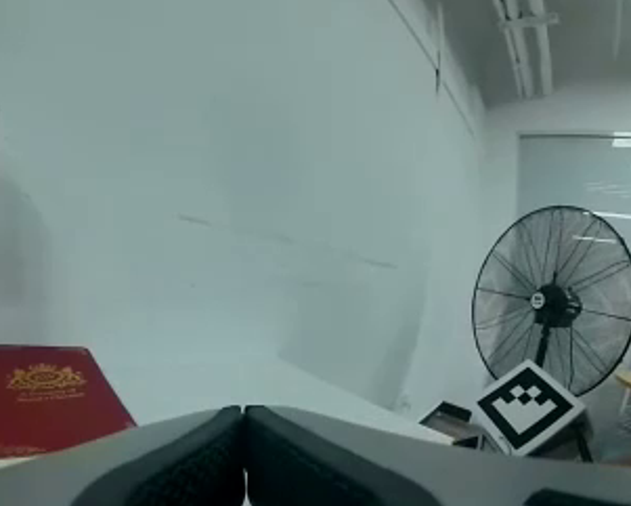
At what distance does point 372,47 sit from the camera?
1.05m

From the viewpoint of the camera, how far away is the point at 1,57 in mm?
272

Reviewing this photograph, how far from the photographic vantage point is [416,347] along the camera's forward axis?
167.4 cm

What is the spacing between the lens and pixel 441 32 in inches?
63.45

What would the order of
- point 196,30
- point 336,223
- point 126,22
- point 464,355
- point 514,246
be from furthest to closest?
point 464,355 → point 514,246 → point 336,223 → point 196,30 → point 126,22

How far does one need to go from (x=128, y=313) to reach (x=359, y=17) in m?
1.15

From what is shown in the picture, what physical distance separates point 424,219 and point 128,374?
1394 millimetres

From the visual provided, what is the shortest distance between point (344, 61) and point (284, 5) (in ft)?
0.90

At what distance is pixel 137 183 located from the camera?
47.9 centimetres

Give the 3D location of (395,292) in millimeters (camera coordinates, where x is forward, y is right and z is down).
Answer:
(1353, 336, 165)

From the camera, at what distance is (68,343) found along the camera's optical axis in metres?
0.40

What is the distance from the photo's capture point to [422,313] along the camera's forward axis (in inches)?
65.79

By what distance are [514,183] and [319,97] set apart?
225.7 centimetres

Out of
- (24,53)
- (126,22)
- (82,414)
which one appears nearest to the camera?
(82,414)

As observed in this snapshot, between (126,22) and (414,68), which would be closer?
(126,22)

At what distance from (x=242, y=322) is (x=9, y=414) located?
1.701 ft

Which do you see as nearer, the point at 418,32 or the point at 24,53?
the point at 24,53

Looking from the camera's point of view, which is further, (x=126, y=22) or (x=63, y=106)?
(x=126, y=22)

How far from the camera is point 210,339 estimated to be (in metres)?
0.64

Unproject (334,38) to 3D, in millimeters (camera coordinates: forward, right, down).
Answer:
(871, 82, -641)

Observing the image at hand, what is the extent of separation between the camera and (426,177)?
4.916ft

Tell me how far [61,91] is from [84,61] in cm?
6.6

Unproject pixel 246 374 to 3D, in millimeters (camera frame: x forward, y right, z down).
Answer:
(646, -142, 265)
